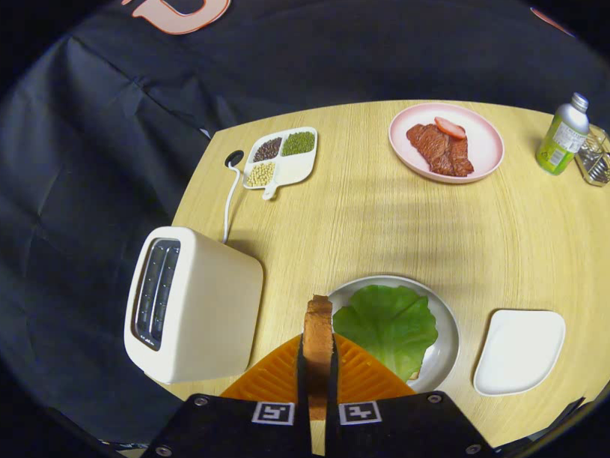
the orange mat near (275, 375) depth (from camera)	9 cm
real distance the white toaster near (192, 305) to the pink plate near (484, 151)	52 cm
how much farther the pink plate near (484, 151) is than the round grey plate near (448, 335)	10 cm
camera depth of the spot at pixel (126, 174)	79 cm
